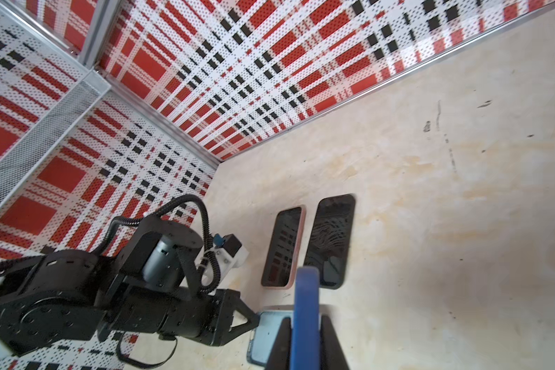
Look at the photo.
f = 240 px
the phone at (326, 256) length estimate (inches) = 5.7
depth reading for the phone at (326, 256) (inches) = 14.3
